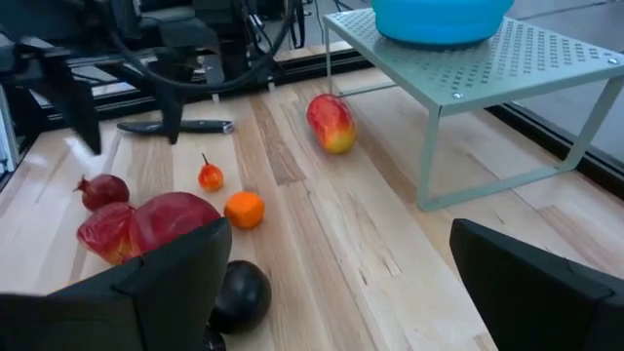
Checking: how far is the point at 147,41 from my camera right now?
26.8 centimeters, roughly.
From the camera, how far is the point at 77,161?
Somewhere near 47.4 centimeters.
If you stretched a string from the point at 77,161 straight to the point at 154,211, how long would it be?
Straight line: 29.4 centimeters.
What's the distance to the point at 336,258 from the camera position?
31.7 centimeters.
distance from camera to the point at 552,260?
It's 7.4 centimeters away.
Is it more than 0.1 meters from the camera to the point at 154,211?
Yes
